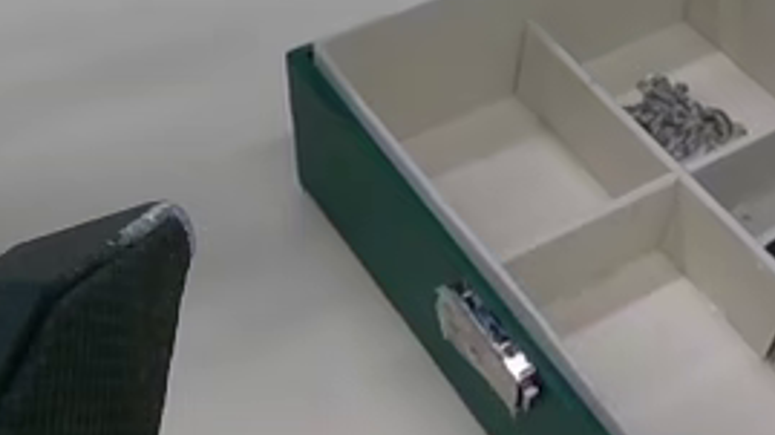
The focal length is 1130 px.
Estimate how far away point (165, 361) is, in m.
0.10
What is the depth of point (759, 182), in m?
0.36
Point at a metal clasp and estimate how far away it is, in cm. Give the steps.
Position in the image: (473, 332)
Edges: (439, 292), (534, 400)
Size in the image = sqrt((534 - 439)^2 + (400 - 292)^2) = 144 px
Physical size: about 3.7 cm
Distance from the camera = focal length * physical size / size in the image = 1130 * 3.7 / 144 = 29.0 cm
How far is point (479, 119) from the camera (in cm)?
38.3
